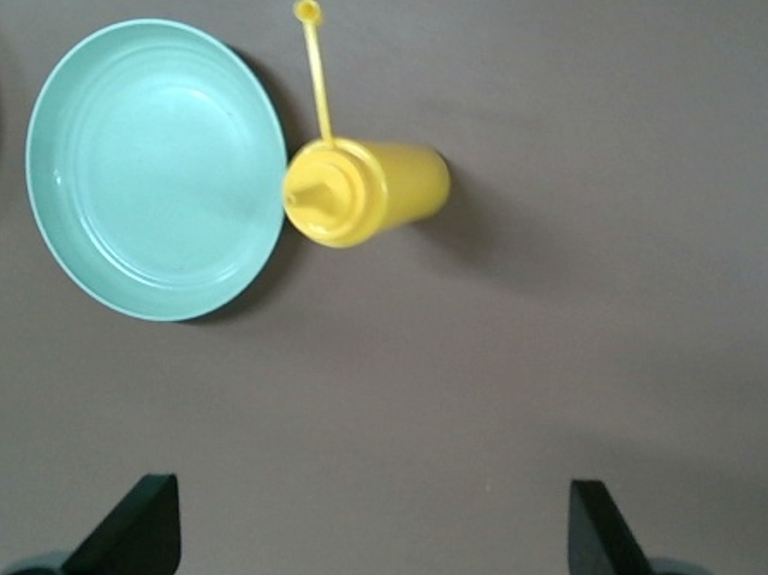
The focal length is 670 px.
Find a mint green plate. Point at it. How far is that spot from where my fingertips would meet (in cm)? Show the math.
Where the fingertips would meet: at (380, 494), depth ~ 16.4 cm
Mint green plate: at (153, 145), depth ~ 45.8 cm
Ahead = object depth - fingertip depth = 45.8 - 16.4 = 29.4 cm
Right of the fingertips ~ -17.6 cm
Down from the fingertips ~ -13.4 cm
Straight-line distance = sqrt(ahead**2 + right**2 + down**2) = sqrt(29.4**2 + (-17.6)**2 + (-13.4)**2) = 36.8 cm
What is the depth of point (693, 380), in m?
0.393
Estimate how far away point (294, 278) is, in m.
0.450
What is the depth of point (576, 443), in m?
0.415
